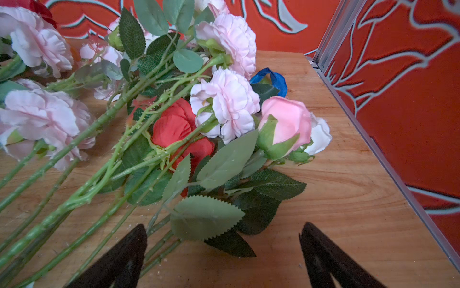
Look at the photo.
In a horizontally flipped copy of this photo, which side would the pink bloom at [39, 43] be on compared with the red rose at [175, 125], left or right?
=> right
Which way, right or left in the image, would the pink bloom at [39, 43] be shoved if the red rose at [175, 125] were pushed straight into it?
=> left
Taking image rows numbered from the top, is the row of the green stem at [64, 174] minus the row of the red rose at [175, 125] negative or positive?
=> positive
